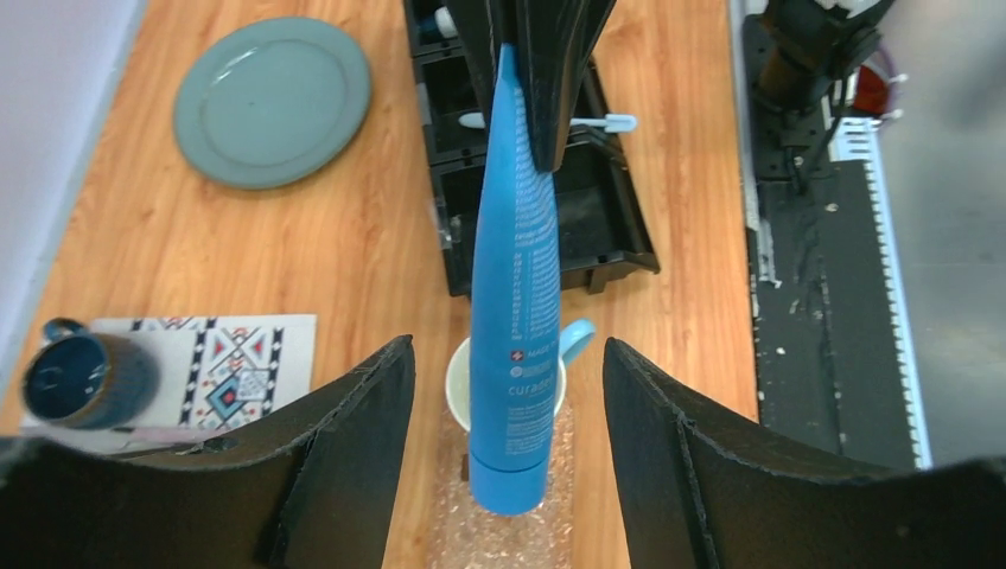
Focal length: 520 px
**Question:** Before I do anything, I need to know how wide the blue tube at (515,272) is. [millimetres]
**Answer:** around 24mm

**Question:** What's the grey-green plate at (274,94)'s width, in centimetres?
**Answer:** around 22.0cm

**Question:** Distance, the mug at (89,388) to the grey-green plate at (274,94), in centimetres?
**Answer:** around 34.6cm

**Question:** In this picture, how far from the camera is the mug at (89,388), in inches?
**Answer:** around 17.9in

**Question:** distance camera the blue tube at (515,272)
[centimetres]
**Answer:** around 13.6cm

